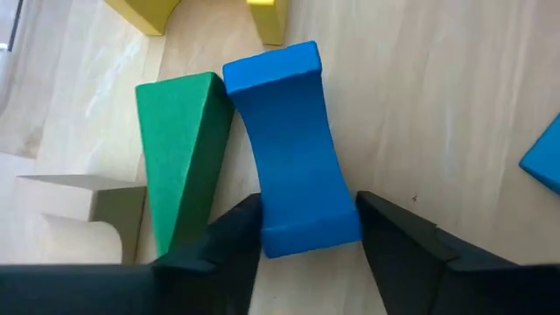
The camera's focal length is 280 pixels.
Query: How far apart are the spot at pixel (242, 23) and the spot at pixel (58, 167) in real space, point to point, in centimetres?
Result: 10.0 cm
Query: What's the camera's distance to the green wedge at (179, 157), in centimetres?
Result: 9.0 cm
Query: What's the camera's distance to the blue block at (293, 149), in centimetres?
Result: 10.0 cm
Query: What's the depth to the spot at pixel (242, 23), in centimetres?
Result: 11.6 cm
Query: From where this photo was taken, how far away is the spot at pixel (36, 127), in centimetres?
Result: 12.3 cm
Query: From the viewpoint of this shot, is the spot at pixel (440, 199) under 5 cm away?
Result: No
Query: what is distance of the spot at pixel (411, 134) to the camera
I need it in centimetres.
Result: 10.8 cm
